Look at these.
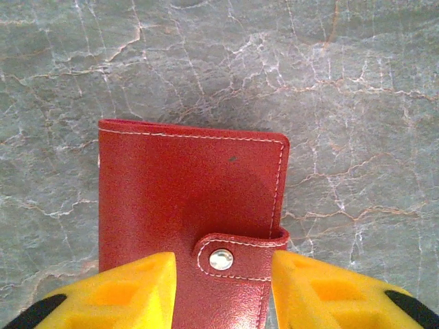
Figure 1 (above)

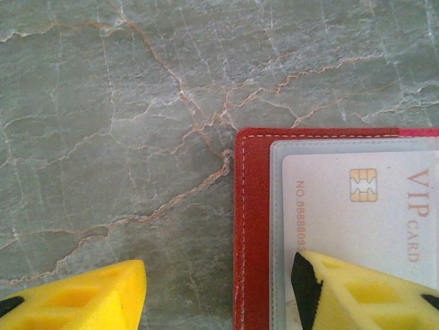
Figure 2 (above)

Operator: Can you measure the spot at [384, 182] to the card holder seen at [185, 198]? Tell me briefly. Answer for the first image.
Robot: Straight line: 3.6 inches.
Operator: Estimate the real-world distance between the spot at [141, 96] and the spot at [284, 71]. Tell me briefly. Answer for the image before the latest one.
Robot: Straight line: 2.4 inches.
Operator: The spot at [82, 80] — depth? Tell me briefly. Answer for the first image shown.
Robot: Roughly 4.4 inches.
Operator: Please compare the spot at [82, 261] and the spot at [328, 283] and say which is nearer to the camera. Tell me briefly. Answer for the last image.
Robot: The spot at [328, 283] is closest.
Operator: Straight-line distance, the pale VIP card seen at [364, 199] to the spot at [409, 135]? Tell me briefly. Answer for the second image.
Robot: It's about 1.2 inches.
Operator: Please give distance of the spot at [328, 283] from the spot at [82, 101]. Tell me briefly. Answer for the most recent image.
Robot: Roughly 4.1 inches in a straight line.
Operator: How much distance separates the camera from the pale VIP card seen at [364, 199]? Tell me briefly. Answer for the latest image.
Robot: 3.7 inches from the camera.
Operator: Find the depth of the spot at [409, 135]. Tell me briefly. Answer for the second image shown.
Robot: Close to 3.8 inches.
